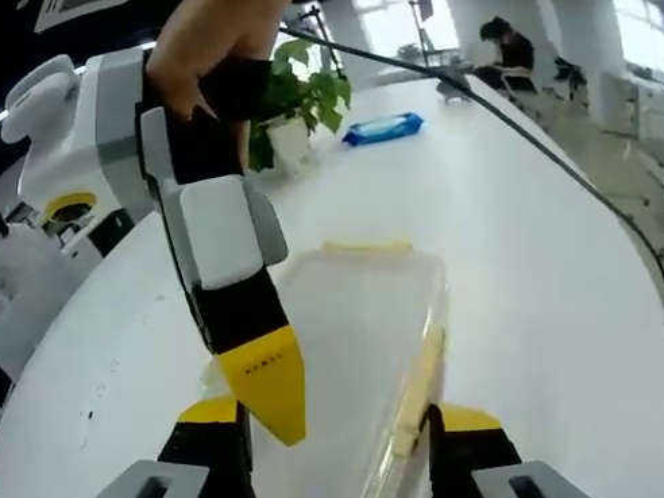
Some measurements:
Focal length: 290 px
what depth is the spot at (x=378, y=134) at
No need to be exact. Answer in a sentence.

In this image, the depth of the spot at (x=378, y=134) is roughly 570mm.

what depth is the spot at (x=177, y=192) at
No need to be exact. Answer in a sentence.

The range from the camera to the spot at (x=177, y=192) is 80mm.

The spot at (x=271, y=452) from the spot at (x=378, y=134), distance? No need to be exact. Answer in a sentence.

A straight line from the spot at (x=271, y=452) to the spot at (x=378, y=134) would be 581mm long.

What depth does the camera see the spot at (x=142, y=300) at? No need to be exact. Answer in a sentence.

From the lens, the spot at (x=142, y=300) is about 391mm away.

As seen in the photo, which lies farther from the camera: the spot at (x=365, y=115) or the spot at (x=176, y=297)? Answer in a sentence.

For the spot at (x=365, y=115) versus the spot at (x=176, y=297), the deeper object is the spot at (x=365, y=115).

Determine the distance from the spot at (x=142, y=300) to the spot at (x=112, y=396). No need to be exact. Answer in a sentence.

The spot at (x=112, y=396) lies at a distance from the spot at (x=142, y=300) of about 185mm.

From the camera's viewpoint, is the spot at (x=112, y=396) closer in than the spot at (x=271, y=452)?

Nope.

